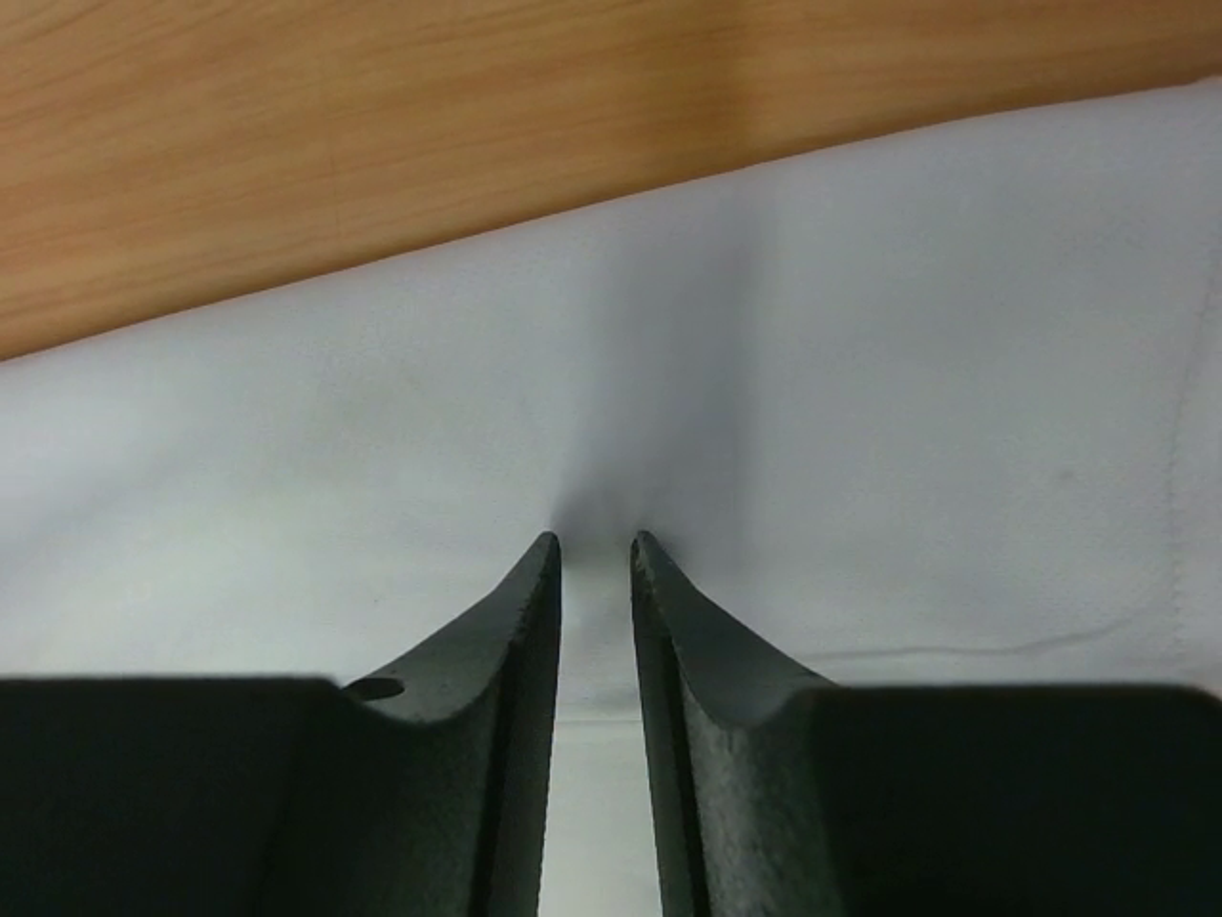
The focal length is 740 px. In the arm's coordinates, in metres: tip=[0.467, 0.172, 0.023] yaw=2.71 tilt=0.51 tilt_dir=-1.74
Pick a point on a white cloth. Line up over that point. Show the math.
White cloth: pixel (898, 377)
Where the gripper would land: (599, 549)
Offset right in the image ≈ 0.054 m
Offset up in the image ≈ 0.039 m
Image right, in the arm's axes = (cos(yaw), sin(yaw)) = (cos(2.71), sin(2.71)) = (-0.908, 0.418)
Image up, in the arm's axes = (-sin(yaw), cos(yaw)) = (-0.418, -0.908)
Move = offset right * image right + offset up * image up = 0.054 * (-0.908, 0.418) + 0.039 * (-0.418, -0.908) = (-0.065, -0.013) m
New position = tip + move = (0.467, 0.172) + (-0.065, -0.013) = (0.402, 0.159) m
Distance to move = sqrt((-0.065)^2 + (-0.013)^2) = 0.066 m
Lined up before the move (within 0.02 m)? 0.066 >= 0.02, so no
